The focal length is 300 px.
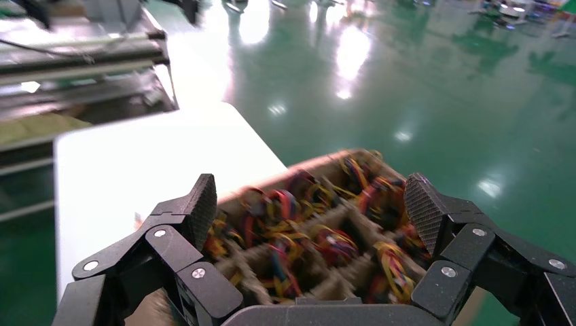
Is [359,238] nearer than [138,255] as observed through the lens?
No

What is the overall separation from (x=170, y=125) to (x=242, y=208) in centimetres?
63.4

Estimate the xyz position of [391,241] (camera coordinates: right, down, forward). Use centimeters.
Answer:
(13.5, 10.0, 39.2)

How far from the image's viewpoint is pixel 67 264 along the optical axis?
577 mm

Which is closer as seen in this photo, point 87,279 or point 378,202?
point 87,279

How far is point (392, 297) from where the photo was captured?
0.334 m

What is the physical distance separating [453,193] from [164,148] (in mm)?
1646

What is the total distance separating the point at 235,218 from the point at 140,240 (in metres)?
0.318

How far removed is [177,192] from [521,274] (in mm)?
728

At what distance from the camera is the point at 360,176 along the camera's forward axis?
46.8 centimetres

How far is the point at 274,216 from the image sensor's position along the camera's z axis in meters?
0.400

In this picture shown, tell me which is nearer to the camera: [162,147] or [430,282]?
[430,282]

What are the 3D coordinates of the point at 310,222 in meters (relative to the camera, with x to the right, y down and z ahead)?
(0.028, 0.078, 0.413)

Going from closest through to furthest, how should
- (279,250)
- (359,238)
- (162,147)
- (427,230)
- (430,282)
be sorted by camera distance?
(430,282) → (427,230) → (279,250) → (359,238) → (162,147)

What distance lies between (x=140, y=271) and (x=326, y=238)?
0.310m

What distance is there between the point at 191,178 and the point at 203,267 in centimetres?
72.4

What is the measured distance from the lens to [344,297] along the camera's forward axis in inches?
13.61

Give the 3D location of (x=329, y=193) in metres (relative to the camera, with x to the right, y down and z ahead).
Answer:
(0.063, 0.043, 0.468)

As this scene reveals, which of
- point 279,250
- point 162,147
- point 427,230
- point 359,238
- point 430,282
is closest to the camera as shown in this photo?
point 430,282

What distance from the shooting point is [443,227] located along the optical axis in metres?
0.112

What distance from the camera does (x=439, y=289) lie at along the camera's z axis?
7.3 centimetres

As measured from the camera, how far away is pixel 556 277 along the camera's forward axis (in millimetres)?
81

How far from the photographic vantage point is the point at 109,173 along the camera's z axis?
757mm
